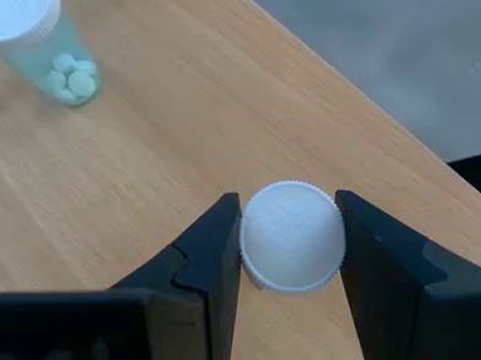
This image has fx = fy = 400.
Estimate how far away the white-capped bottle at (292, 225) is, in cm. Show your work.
Physical size: about 2.6 cm
Opposite edges: (292, 181), (292, 292)
Size in pixels = 292 - 181 = 111 px
Depth = focal length * physical size / size in pixels = 400 * 2.6 / 111 = 9.4 cm
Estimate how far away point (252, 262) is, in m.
0.092
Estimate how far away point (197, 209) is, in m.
0.153
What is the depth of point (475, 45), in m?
1.326
